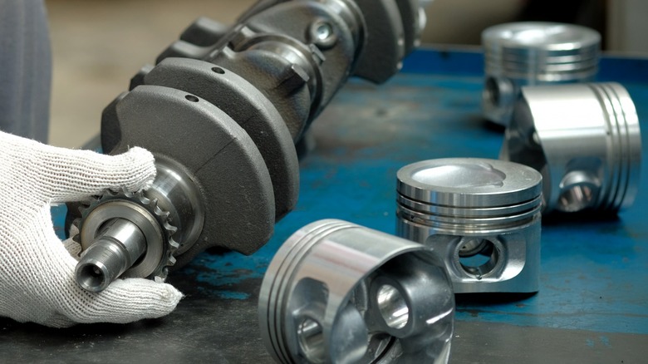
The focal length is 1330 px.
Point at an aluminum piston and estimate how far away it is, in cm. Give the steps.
Location: (476, 219)
Endpoints: (401, 168), (539, 269)
Span in pixels = √((539 - 401)² + (269 - 168)²) = 171 px
Physical span ≈ 10.3 cm
Depth = focal length × physical span / span in pixels = 1330 × 10.3 / 171 = 80.1 cm
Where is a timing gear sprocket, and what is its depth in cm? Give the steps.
Location: (138, 216)
Endpoints: (87, 201), (174, 258)
Span in pixels = √((174 - 87)² + (258 - 201)²) = 104 px
Physical span ≈ 6.0 cm
Depth = focal length × physical span / span in pixels = 1330 × 6.0 / 104 = 76.7 cm
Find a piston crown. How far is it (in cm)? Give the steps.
Location: (468, 183)
Endpoints: (399, 181), (540, 184)
Span in pixels = √((540 - 399)² + (184 - 181)²) = 141 px
Physical span ≈ 8.6 cm
Depth = focal length × physical span / span in pixels = 1330 × 8.6 / 141 = 81.1 cm
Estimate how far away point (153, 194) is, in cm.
77.9
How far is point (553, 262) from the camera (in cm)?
87.6
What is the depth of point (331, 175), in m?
1.069
